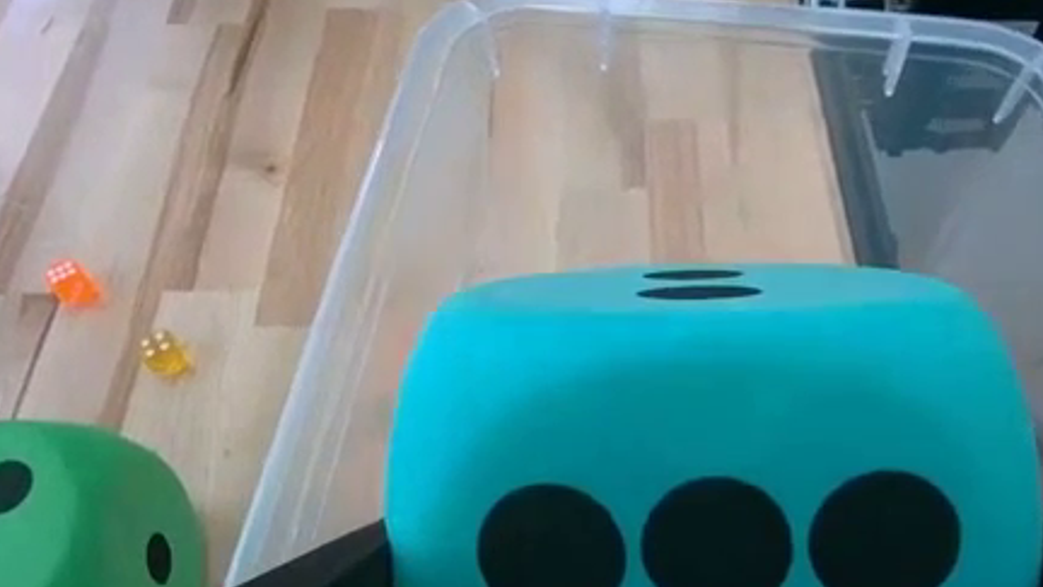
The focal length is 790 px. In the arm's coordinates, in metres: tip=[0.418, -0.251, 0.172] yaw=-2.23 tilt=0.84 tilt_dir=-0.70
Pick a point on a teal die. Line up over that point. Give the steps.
Teal die: pixel (715, 571)
Spot straight below the gripper: (709, 541)
Error right in the picture ≈ -0.003 m
Error up in the picture ≈ -0.010 m
Picture right, in the arm's axes = (cos(yaw), sin(yaw)) = (cos(-2.23), sin(-2.23)) = (-0.612, -0.790)
Picture up, in the arm's axes = (-sin(yaw), cos(yaw)) = (0.790, -0.612)
Move = error right * picture right + error up * picture up = -0.003 * (-0.612, -0.790) + (-0.010) * (0.790, -0.612) = (-0.006, 0.008) m
New position = tip + move = (0.418, -0.251) + (-0.006, 0.008) = (0.412, -0.243) m
Distance to move = sqrt((-0.006)^2 + 0.008^2) = 0.010 m
Lined up already (within 0.02 m)? 0.010 < 0.02, so yes
